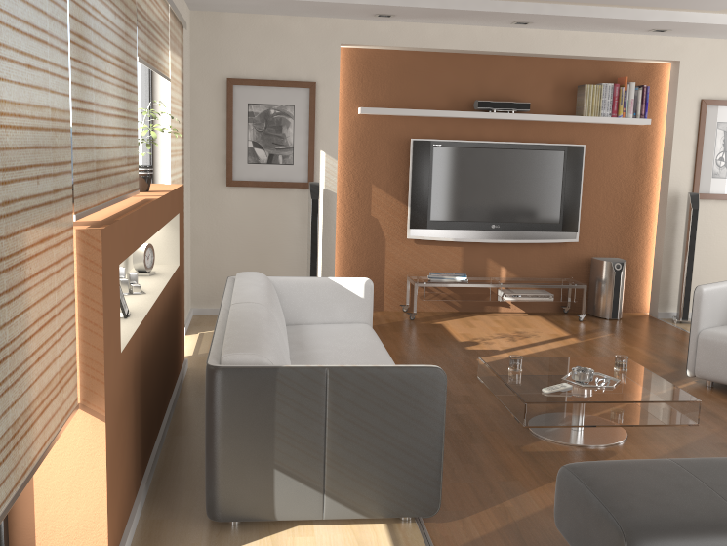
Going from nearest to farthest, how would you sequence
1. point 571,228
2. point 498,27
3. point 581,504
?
point 581,504
point 498,27
point 571,228

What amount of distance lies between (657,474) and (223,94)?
17.0ft

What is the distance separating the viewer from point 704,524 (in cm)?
272

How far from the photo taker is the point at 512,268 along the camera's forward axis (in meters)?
7.98

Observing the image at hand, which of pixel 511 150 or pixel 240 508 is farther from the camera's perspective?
pixel 511 150

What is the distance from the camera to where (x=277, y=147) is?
7.32 meters

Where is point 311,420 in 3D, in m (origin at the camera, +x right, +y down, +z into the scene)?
(-0.20, 0.56, 3.26)

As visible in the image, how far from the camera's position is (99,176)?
3072mm

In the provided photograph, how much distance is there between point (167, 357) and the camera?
4.61 metres

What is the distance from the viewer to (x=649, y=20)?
6722mm

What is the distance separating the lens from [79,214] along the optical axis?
273cm

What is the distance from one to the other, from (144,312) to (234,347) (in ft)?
2.20

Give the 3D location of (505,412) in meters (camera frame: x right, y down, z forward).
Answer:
(0.82, 0.80, 4.93)

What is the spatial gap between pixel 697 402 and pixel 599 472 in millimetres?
1381

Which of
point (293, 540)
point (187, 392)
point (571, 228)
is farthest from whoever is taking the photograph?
point (571, 228)

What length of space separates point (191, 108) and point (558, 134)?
10.7 feet

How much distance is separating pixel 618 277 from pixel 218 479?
536cm

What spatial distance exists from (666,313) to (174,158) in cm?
474

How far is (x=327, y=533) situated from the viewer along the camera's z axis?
3321 mm

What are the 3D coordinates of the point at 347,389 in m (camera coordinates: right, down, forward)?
(-0.06, 0.44, 3.26)

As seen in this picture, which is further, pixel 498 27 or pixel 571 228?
pixel 571 228

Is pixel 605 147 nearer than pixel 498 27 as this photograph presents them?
No

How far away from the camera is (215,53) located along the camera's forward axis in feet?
23.5
